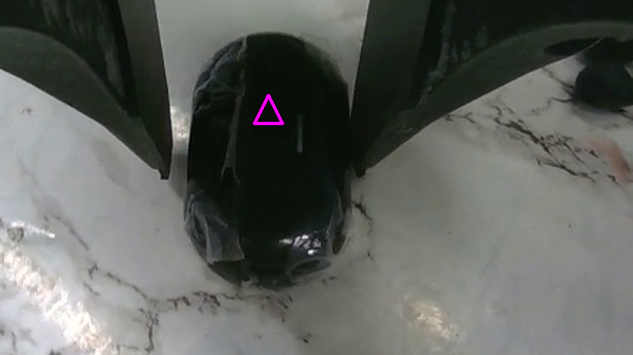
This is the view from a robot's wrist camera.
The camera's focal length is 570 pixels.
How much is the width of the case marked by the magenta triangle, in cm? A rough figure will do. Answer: Roughly 4 cm.
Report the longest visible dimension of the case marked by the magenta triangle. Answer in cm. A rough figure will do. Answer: Roughly 6 cm.
